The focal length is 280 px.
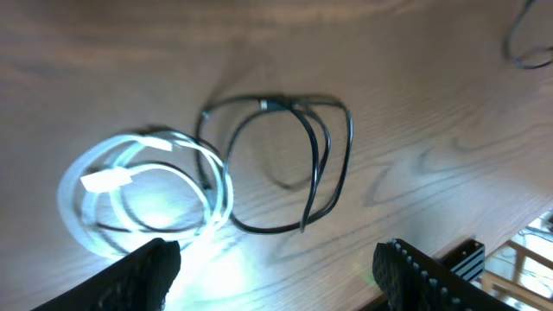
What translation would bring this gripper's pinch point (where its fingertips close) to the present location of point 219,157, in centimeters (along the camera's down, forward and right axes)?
(-3.2, 16.6, -5.4)

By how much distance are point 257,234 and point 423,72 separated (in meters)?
0.289

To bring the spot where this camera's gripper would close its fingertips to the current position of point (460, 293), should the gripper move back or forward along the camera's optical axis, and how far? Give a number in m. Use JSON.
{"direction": "back", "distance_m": 0.034}

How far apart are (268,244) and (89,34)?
9.69 inches

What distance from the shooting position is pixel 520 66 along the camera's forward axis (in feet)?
1.490

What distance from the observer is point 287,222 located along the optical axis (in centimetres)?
31.0

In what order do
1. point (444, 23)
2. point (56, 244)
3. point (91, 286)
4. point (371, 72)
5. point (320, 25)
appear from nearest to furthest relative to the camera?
point (91, 286), point (56, 244), point (320, 25), point (371, 72), point (444, 23)

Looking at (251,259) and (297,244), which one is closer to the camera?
(251,259)

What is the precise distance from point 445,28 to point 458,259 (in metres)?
0.364

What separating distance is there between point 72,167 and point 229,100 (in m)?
0.134

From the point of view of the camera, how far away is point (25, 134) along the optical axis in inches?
7.71

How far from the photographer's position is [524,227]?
58.0cm

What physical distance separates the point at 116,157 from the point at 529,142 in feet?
2.184

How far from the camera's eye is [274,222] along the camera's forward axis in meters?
0.303

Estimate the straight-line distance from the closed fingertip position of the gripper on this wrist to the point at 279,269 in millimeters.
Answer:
243

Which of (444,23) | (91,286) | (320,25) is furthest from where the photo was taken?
(444,23)

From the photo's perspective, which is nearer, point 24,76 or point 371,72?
point 24,76

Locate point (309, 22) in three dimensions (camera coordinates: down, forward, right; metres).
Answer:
(-0.131, 0.275, 0.031)

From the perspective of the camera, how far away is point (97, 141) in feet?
0.708

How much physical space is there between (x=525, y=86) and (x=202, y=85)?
542 millimetres

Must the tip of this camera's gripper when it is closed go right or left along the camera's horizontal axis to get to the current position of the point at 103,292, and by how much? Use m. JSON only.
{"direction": "left", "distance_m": 0.039}

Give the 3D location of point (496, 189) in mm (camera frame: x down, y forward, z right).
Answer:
(61, 499, 391)

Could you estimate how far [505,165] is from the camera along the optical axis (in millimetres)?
495

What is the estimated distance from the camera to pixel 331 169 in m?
0.323

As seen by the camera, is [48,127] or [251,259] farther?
[251,259]

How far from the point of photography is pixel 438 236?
17.58 inches

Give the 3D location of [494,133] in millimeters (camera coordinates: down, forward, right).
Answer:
(-37, 459, 357)
